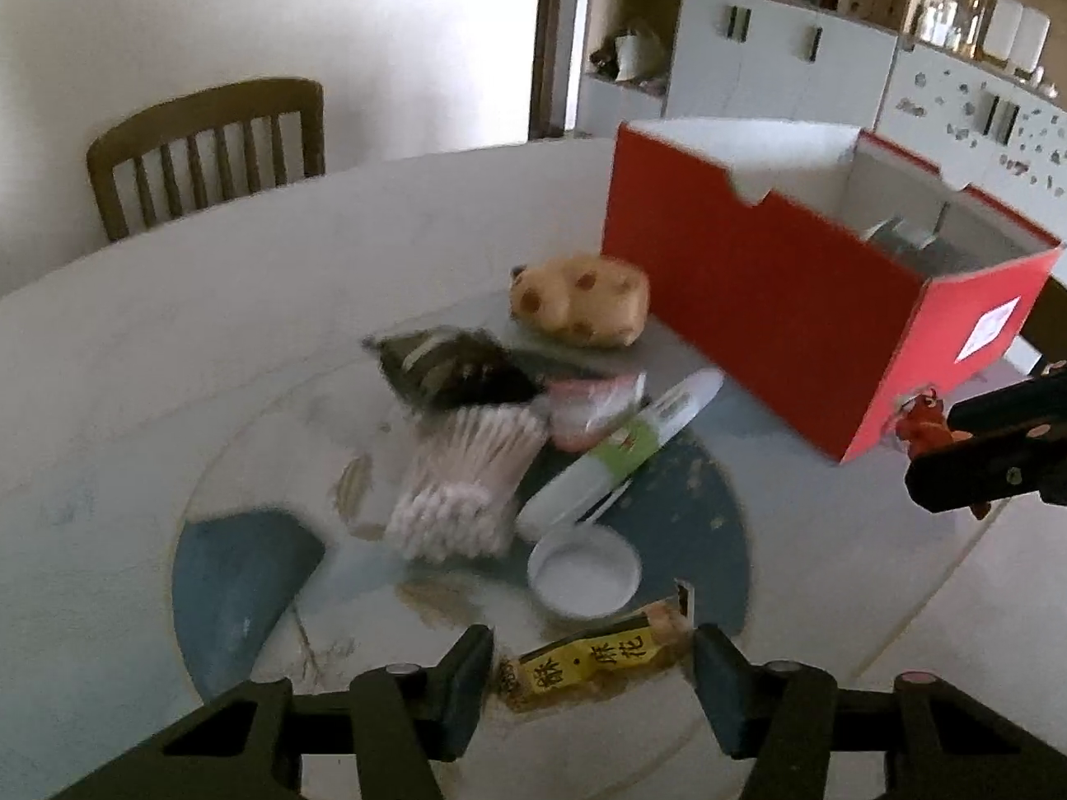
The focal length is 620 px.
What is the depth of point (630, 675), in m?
0.149
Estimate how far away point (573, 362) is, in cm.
33.0
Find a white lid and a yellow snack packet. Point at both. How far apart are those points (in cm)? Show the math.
White lid: pixel (585, 575), depth ≈ 22.6 cm
Yellow snack packet: pixel (591, 668), depth ≈ 14.7 cm
Offset across the image ≈ 1.3 cm
Depth offset = 22.6 - 14.7 = 7.9 cm
Distance = √(offset across the image² + depth offset²) = √(1.3² + 7.9²) = 8.0 cm
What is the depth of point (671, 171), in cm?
30.3
